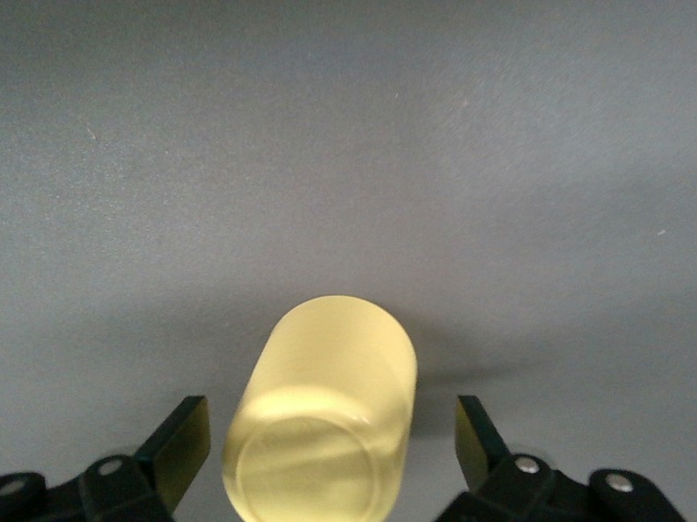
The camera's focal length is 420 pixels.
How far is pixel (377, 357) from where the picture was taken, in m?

0.163 m

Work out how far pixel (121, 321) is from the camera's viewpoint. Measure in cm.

20.9 cm

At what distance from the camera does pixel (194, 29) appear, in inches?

7.4 in

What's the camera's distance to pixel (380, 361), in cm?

16.2 cm

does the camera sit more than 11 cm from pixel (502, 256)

Yes

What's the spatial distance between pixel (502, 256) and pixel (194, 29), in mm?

175 mm

